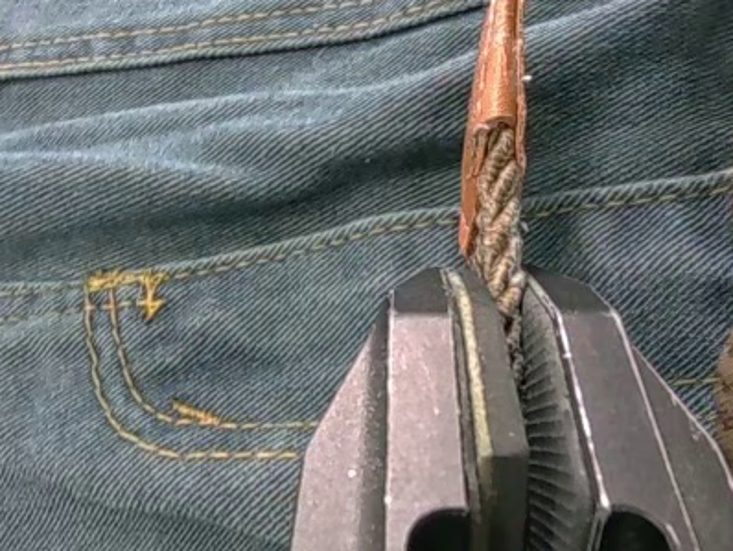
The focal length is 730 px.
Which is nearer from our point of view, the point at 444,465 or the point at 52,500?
the point at 444,465

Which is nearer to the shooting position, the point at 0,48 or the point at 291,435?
the point at 291,435

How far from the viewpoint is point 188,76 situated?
174 mm

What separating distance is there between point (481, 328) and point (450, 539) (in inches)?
0.95

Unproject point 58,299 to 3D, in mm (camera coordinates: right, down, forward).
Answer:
(-64, 5, 157)

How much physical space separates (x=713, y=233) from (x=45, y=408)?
0.432ft

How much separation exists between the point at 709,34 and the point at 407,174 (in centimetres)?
5.7

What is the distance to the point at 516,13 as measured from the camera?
0.306 feet

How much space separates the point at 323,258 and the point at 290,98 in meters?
0.035

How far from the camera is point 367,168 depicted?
135 millimetres

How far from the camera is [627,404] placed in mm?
64

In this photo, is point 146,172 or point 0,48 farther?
point 0,48

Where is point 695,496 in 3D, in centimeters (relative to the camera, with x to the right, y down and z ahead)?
(2.7, 1.8, 5.8)

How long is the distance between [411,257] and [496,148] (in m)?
0.040

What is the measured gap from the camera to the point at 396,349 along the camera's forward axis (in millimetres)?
71

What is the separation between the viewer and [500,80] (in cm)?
9.1

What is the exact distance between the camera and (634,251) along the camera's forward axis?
0.369 feet

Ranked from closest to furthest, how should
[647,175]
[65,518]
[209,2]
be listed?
[647,175]
[65,518]
[209,2]

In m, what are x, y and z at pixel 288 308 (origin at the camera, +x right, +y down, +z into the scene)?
(-0.014, 0.006, 0.135)

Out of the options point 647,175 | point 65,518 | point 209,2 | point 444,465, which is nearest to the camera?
point 444,465

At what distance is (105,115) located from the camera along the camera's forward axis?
0.172 meters

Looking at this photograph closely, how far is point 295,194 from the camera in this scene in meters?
0.138

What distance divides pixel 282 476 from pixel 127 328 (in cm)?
4.7
